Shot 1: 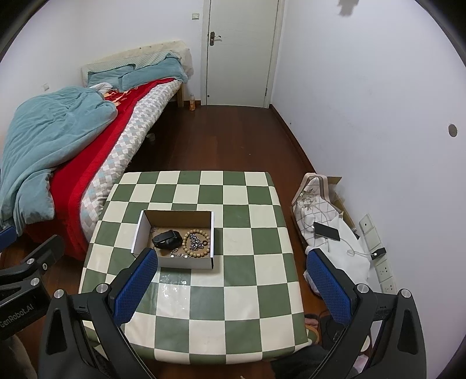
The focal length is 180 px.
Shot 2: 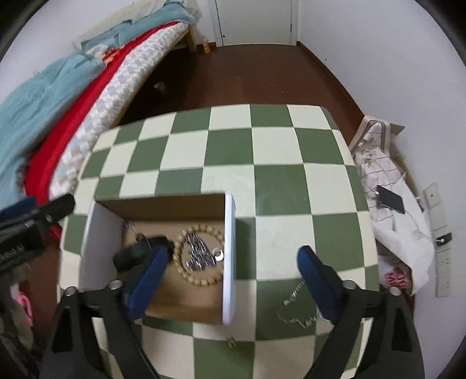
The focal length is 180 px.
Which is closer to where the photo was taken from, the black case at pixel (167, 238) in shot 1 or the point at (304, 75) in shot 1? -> black case at pixel (167, 238) in shot 1
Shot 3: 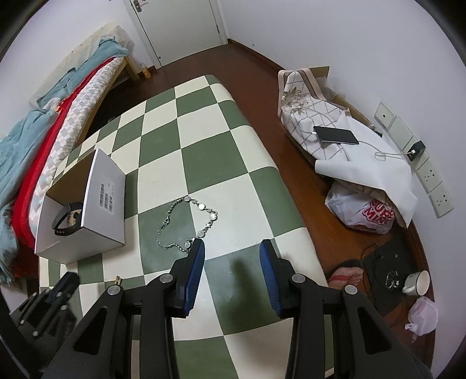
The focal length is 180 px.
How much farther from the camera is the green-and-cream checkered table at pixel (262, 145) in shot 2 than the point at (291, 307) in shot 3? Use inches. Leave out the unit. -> 7.9
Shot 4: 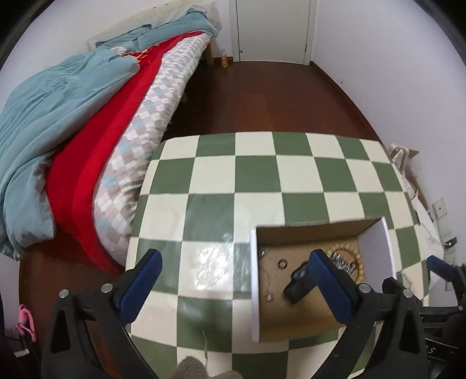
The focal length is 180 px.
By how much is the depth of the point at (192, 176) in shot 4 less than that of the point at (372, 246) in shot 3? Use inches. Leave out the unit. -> 7.1
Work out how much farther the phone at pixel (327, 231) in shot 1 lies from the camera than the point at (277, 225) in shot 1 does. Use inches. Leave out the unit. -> 10.2
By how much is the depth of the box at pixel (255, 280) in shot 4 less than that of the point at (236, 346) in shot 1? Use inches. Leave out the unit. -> 4.7
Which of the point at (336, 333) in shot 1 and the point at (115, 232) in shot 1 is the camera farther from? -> point at (336, 333) in shot 1
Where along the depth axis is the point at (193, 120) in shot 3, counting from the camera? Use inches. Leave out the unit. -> 10.2
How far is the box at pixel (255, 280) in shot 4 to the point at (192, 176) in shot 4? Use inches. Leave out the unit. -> 7.9
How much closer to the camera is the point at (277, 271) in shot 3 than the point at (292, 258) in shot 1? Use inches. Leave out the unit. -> 12.9
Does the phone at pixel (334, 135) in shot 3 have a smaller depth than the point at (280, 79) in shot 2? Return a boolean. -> True
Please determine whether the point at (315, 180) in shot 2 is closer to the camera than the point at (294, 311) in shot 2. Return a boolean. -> False
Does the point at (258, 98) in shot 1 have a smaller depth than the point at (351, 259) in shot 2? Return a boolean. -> False
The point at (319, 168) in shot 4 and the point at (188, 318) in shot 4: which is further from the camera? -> point at (319, 168) in shot 4
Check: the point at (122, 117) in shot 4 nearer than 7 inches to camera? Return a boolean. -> False
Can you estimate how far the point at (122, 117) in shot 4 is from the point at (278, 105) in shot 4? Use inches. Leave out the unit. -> 40.7
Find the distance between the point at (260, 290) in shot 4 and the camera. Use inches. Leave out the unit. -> 7.9
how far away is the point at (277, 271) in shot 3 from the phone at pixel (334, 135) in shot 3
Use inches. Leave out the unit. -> 21.1
